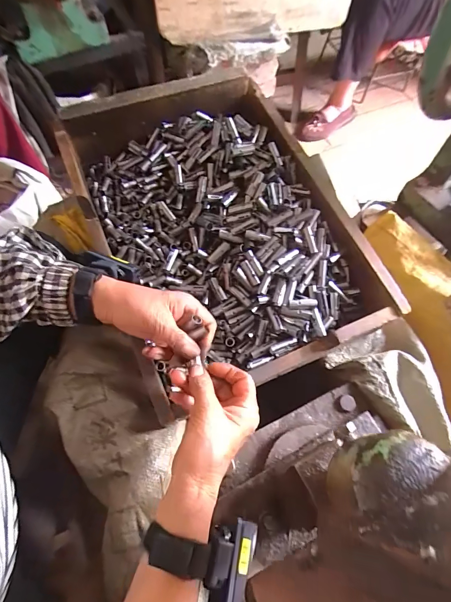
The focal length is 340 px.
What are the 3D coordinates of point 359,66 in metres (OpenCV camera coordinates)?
(0.505, -0.882, 1.275)

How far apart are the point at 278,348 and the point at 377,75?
1499 mm

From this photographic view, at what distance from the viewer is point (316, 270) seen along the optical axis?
0.475 meters

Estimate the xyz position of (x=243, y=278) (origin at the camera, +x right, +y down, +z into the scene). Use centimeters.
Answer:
(2.5, -3.1, 46.8)

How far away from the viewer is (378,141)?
126.8cm

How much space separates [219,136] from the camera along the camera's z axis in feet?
1.761

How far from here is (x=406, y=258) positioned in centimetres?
58.6

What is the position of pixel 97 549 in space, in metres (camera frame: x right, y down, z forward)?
(-0.258, 0.501, 0.684)

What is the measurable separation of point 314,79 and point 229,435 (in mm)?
1552

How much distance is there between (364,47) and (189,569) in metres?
1.480

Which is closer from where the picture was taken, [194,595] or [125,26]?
[194,595]

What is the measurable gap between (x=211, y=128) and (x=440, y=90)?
33.6cm

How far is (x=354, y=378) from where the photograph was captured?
1.444 feet

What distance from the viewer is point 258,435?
16.14 inches

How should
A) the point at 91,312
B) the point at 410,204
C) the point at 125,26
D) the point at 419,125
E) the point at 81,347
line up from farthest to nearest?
the point at 419,125, the point at 125,26, the point at 410,204, the point at 81,347, the point at 91,312

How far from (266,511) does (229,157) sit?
0.459 metres

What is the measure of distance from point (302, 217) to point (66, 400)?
0.403m

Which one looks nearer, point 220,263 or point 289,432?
point 289,432

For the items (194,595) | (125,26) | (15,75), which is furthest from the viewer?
(125,26)

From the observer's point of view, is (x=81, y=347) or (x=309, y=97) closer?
(x=81, y=347)

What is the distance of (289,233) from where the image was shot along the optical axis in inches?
18.84

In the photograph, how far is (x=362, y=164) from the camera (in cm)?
130.7

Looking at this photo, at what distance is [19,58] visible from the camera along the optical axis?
29.91 inches
